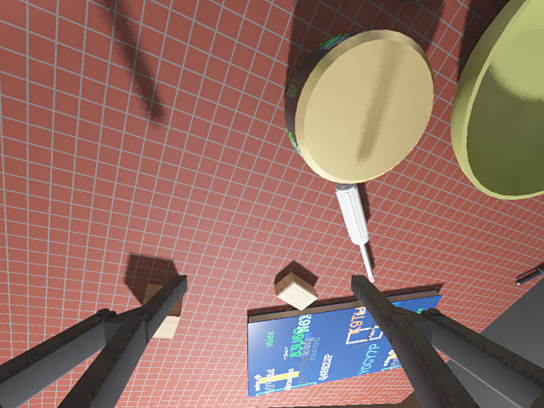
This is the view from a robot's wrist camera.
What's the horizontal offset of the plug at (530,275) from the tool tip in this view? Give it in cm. Roughly 32.4 centimeters to the right.
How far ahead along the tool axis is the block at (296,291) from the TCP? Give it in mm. Estimated 81 millimeters.
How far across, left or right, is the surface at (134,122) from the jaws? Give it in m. Best guess: 0.081 meters to the left.
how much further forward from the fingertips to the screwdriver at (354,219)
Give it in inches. The screwdriver at (354,219): 2.2 inches.
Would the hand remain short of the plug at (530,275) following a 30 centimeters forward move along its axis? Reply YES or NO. NO
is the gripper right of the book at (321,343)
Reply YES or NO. NO
